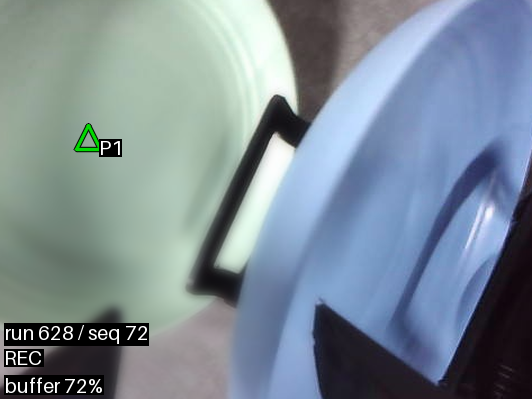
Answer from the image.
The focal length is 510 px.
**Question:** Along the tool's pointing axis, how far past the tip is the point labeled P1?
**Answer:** Around 14.2 centimetres.

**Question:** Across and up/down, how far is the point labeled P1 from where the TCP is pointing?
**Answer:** Left 6.3 centimetres, then up 1.1 centimetres.

